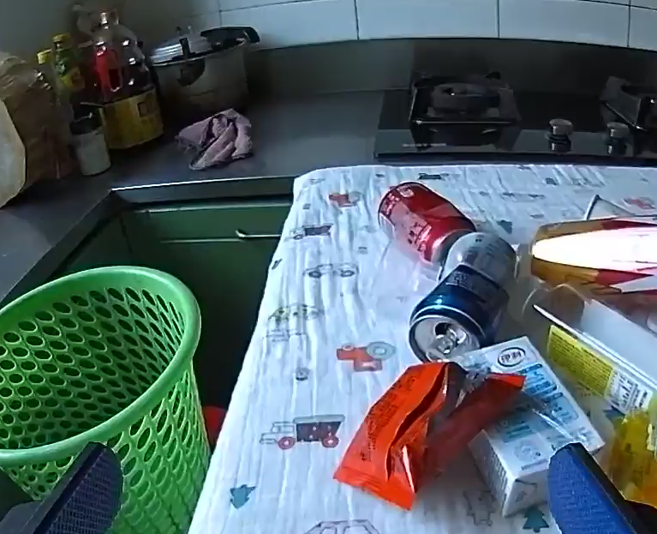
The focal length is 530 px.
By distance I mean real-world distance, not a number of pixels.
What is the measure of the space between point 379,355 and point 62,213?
0.625 metres

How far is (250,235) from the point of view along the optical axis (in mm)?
853

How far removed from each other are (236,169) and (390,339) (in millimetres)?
504

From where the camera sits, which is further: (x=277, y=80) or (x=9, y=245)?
(x=277, y=80)

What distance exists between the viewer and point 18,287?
1.997 ft

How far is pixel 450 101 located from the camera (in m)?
0.917

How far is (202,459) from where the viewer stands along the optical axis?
0.493m

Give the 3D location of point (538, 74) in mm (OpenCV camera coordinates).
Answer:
(485, -455, 1109)

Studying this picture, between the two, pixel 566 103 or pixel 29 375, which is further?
pixel 566 103

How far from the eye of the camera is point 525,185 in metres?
0.649

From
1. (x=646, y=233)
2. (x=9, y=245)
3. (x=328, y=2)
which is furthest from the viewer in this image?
(x=328, y=2)

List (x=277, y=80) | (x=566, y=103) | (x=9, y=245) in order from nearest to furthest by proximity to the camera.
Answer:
1. (x=9, y=245)
2. (x=566, y=103)
3. (x=277, y=80)

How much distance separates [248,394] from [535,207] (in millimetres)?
409

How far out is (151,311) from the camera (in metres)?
0.546

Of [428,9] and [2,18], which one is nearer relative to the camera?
[2,18]

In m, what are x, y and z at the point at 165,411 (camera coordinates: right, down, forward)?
(-0.137, 0.119, 0.416)

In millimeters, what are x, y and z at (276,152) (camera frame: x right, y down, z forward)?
(-89, -196, 886)

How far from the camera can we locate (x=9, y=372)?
1.626ft

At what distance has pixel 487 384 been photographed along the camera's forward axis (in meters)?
0.280

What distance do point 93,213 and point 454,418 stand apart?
0.703 m

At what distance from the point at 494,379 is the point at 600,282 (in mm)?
158

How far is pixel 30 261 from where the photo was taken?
0.658 metres

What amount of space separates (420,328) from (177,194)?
58.2 cm
